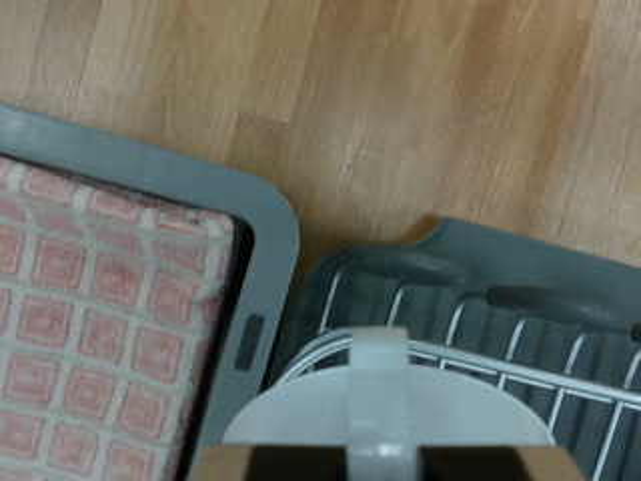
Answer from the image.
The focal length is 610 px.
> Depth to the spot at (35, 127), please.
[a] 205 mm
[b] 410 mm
a
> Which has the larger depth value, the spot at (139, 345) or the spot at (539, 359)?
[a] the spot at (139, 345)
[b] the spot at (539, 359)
b
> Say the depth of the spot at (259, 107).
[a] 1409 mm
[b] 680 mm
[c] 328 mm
c
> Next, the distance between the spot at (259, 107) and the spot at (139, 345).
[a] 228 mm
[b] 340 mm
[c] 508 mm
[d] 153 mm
d
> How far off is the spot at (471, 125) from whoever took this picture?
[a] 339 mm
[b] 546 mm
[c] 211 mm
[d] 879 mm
a
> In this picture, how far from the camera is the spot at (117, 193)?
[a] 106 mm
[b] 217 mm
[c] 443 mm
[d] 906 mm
b
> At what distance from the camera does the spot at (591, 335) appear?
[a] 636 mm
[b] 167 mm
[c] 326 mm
c
